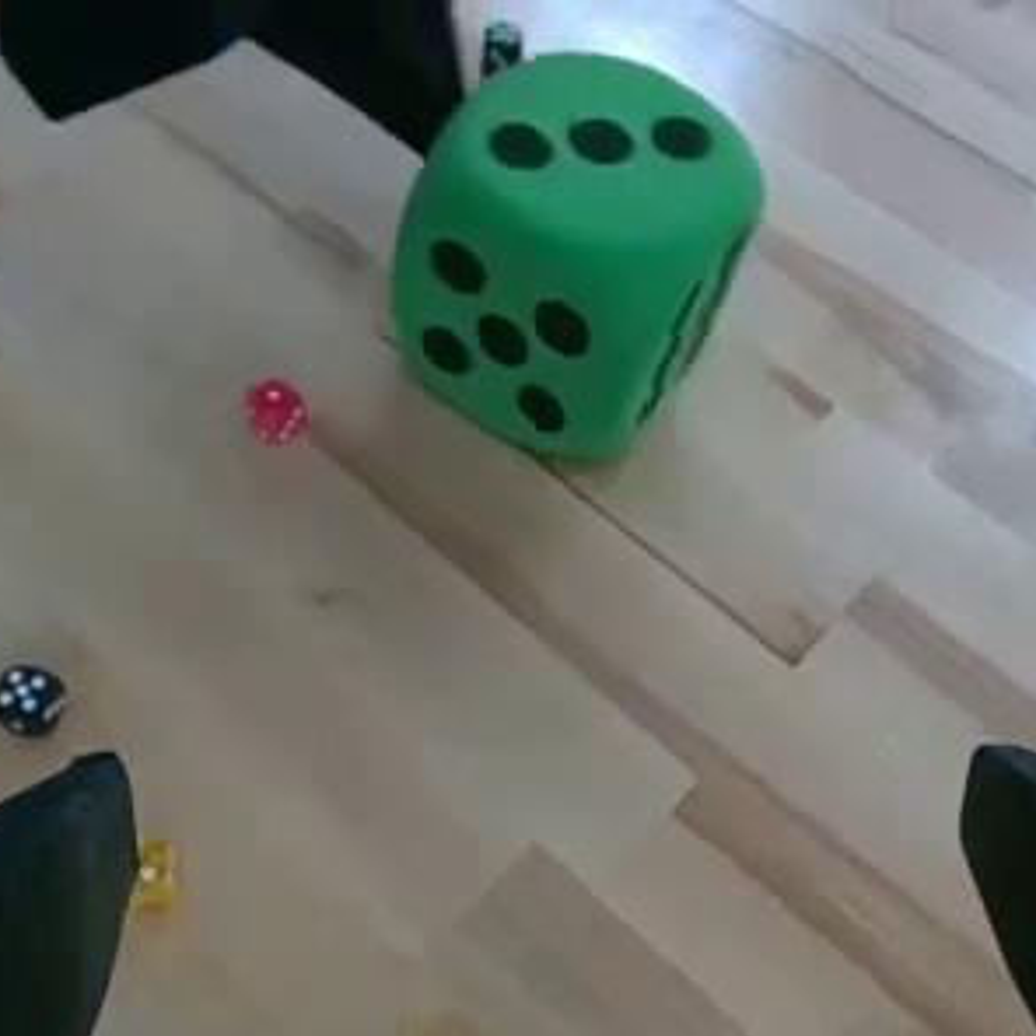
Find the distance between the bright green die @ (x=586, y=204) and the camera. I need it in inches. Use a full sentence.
The distance between the lens and the bright green die @ (x=586, y=204) is 10.4 in.

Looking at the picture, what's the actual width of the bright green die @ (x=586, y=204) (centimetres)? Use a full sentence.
From the image, the width of the bright green die @ (x=586, y=204) is estimated at 8.4 cm.

